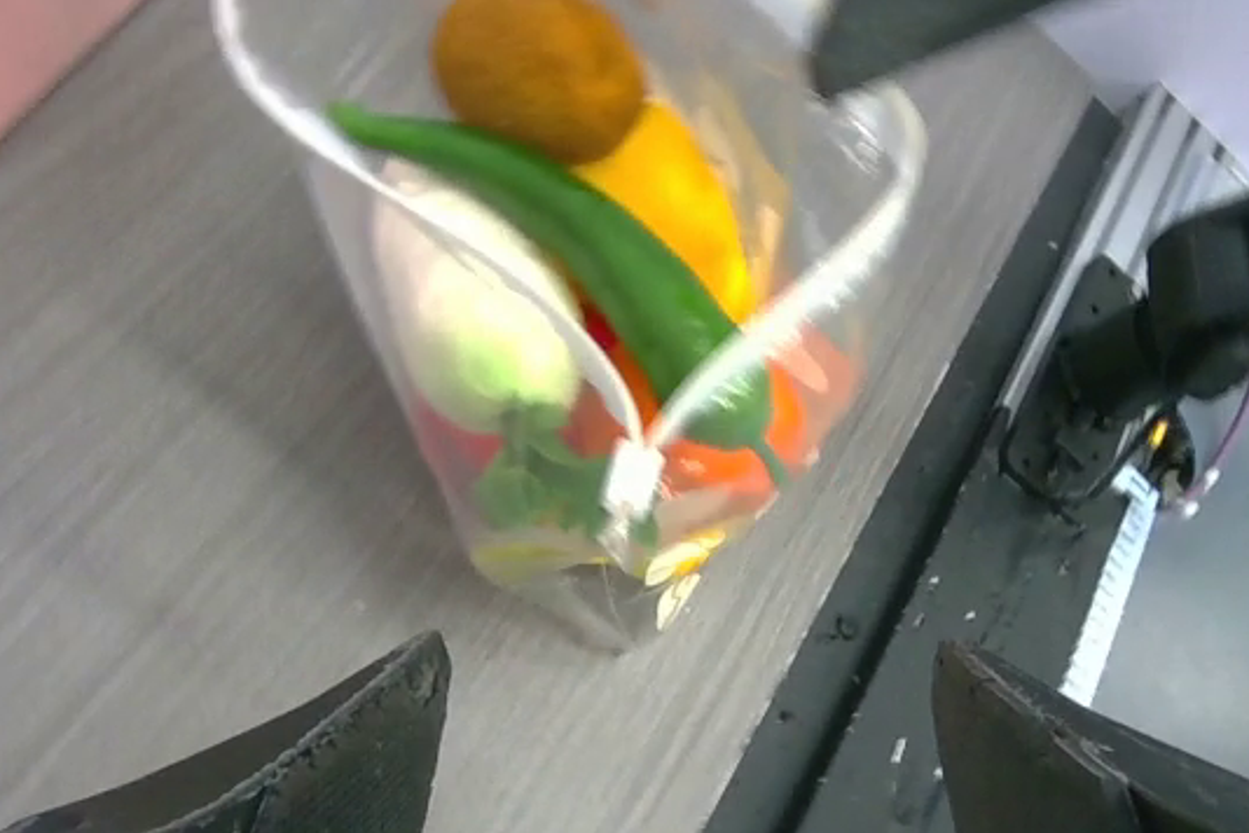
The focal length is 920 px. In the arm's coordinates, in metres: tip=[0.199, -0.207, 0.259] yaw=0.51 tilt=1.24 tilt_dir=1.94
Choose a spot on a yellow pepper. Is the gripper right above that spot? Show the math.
Yellow pepper: at (658, 174)
Where the gripper would land: (465, 779)
Gap right in the picture ~ 0.021 m
Gap up in the picture ~ 0.175 m
Picture right, in the arm's axes = (cos(yaw), sin(yaw)) = (cos(0.51), sin(0.51)) = (0.873, 0.488)
Picture up, in the arm's axes = (-sin(yaw), cos(yaw)) = (-0.488, 0.873)
Move = gap right * picture right + gap up * picture up = 0.021 * (0.873, 0.488) + 0.175 * (-0.488, 0.873) = (-0.067, 0.163) m
Target = tip + move = (0.199, -0.207) + (-0.067, 0.163) = (0.132, -0.044) m
Distance to move = sqrt((-0.067)**2 + 0.163**2) = 0.176 m
Lined up (within 0.02 m)? 0.176 >= 0.02, so no
